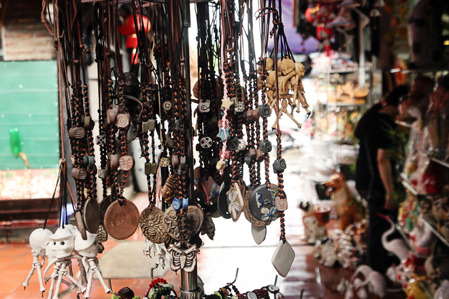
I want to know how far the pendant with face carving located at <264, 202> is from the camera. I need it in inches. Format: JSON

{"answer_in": 25}

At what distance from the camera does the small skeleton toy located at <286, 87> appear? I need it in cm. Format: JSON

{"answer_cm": 64}

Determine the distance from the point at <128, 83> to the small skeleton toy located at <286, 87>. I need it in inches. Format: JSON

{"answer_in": 7}

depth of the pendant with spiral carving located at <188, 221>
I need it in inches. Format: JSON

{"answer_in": 25}

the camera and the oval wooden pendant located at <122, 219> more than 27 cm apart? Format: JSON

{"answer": true}

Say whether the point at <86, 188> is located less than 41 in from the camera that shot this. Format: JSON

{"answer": true}

